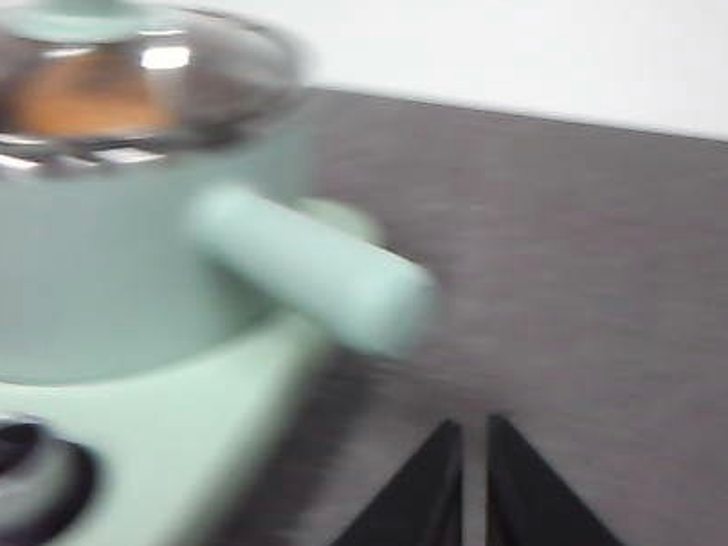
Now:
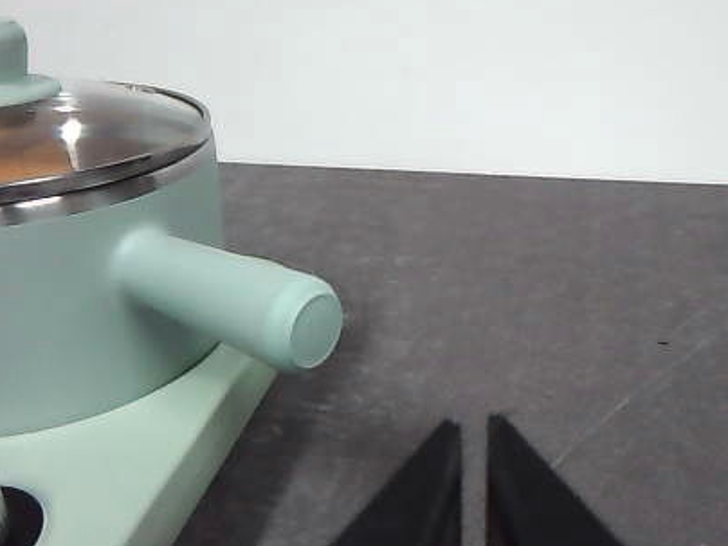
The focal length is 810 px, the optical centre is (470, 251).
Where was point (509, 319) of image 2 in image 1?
[582, 287]
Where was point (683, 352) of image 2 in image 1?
out of view
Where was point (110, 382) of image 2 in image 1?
[180, 337]
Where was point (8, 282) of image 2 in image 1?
[83, 234]
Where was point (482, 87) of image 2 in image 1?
[574, 27]
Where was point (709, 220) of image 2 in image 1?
out of view
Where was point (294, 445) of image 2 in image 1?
[356, 404]
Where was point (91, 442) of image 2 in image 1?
[157, 396]
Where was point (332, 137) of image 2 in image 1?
[414, 69]
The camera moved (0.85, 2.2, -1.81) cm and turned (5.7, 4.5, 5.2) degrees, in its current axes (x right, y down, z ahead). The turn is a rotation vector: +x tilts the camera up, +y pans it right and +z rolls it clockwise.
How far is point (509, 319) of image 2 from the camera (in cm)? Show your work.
Same point in image 1: (582, 287)
Lens distortion: small
With the camera's turn undone = (582, 287) rotated by (-5.7, -4.5, -5.2) degrees = (525, 360)
Parallax in y = 360 - 319 = 41 px
Pixels from centre = 360 - 251 = 109 px
Depth = (focal length × move down - pixels from centre × move ahead) / parallax = (810 × 2.2 - 109 × (-1.81)) / 41 = (1782 - (-197.29)) / 41 = 1979.29 / 41 = 48.3 cm
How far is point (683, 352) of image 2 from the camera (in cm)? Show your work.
Same point in image 1: out of view, so can't triangulate
Depth by eye ≈ 45.5 cm
